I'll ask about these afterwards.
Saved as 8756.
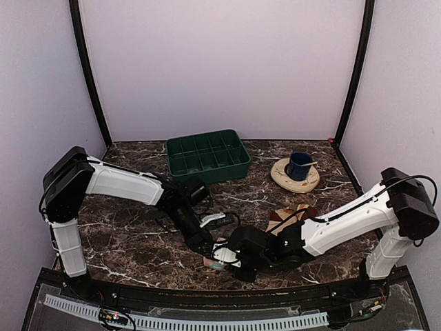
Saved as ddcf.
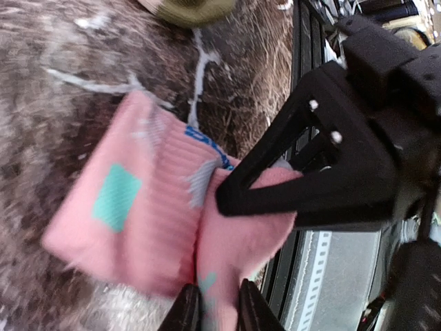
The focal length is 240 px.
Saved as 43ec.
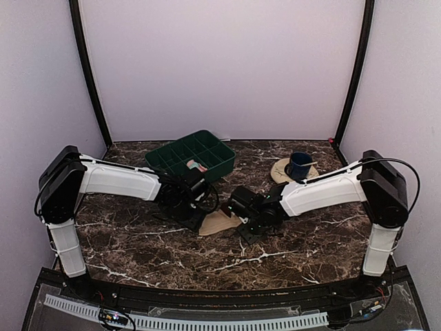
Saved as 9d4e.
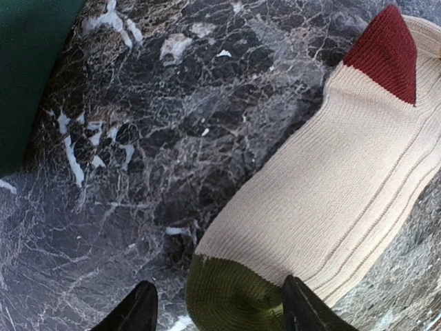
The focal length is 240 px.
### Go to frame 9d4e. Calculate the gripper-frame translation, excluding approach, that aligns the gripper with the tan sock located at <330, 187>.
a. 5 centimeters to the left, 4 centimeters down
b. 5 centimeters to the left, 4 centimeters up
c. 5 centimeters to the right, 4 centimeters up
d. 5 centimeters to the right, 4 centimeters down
c. 5 centimeters to the right, 4 centimeters up

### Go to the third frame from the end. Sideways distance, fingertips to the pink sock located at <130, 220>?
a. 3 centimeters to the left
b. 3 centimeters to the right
a. 3 centimeters to the left

